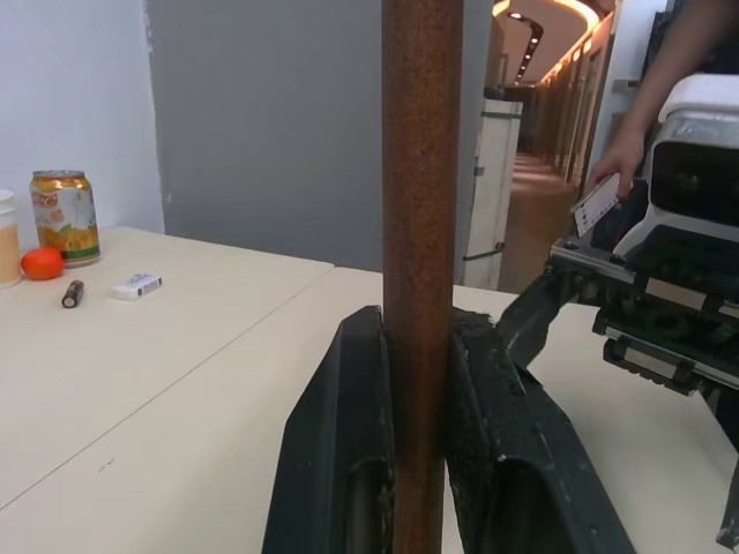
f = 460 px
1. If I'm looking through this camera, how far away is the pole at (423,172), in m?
0.072 m from the camera.
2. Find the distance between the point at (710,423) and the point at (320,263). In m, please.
Best guess: 0.479 m.
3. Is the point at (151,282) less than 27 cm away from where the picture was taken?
No.
